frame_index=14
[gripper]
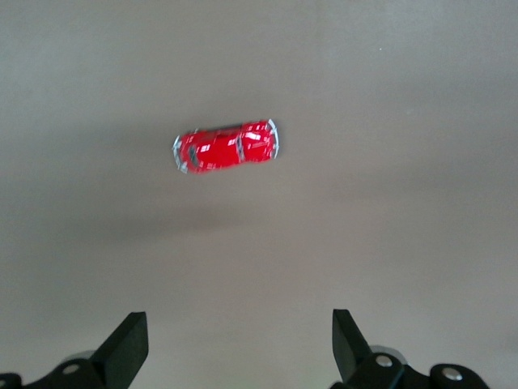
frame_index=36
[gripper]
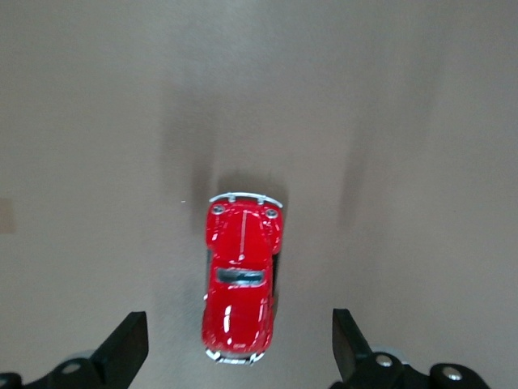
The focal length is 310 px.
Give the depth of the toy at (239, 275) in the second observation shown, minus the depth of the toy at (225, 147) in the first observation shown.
-6.5 inches

